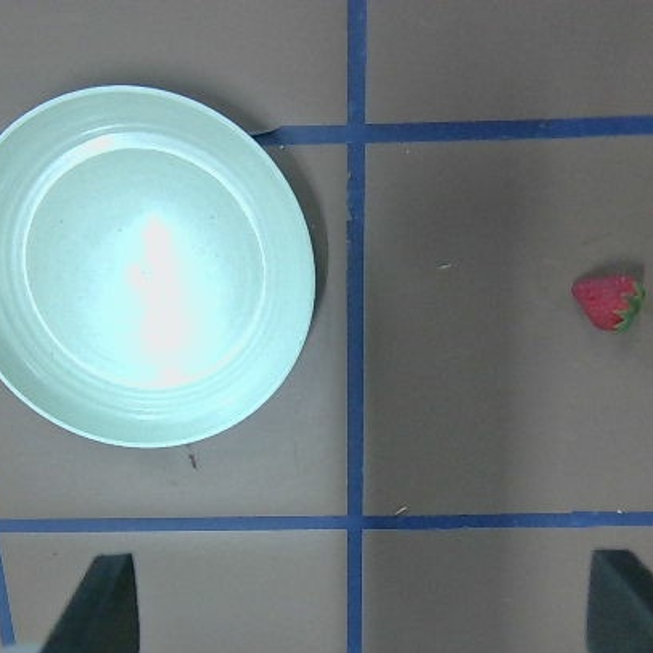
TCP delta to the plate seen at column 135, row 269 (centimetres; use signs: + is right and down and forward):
(-11, -5, 28)
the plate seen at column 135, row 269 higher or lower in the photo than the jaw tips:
higher
